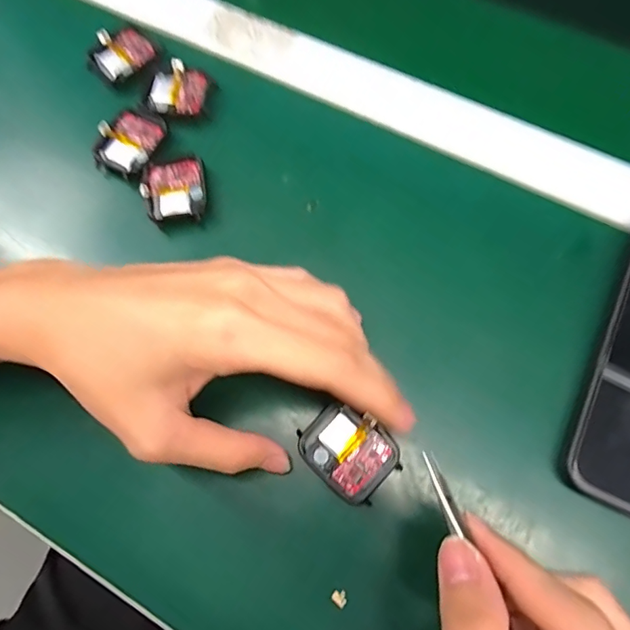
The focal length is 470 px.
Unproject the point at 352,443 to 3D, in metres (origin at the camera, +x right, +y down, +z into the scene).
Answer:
(0.019, 0.064, 0.232)

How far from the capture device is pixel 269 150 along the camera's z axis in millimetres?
288

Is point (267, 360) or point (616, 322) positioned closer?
point (267, 360)

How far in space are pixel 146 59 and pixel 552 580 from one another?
1.186ft

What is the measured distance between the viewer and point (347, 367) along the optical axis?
185mm

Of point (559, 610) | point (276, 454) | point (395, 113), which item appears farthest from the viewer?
point (395, 113)

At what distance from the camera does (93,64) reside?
31.8cm

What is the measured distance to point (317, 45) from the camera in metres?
0.320

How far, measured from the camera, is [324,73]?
12.32 inches

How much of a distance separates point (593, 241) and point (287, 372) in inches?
7.86

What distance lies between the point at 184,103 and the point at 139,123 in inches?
1.25

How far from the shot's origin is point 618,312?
0.243 m

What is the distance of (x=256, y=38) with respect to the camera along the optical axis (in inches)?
12.80

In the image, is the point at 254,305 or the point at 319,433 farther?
the point at 319,433

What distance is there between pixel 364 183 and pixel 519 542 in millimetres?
212

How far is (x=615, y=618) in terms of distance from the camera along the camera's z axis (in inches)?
6.38

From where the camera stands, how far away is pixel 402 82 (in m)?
0.309

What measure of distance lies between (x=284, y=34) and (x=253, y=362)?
0.842ft

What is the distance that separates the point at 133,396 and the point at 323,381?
3.08 inches

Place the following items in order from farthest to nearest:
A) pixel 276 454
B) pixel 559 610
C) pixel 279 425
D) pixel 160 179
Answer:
pixel 160 179
pixel 279 425
pixel 276 454
pixel 559 610

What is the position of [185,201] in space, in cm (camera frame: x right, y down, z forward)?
(-7.8, -6.8, 28.0)

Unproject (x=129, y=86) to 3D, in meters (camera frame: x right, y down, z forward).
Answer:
(-0.123, -0.152, 0.310)
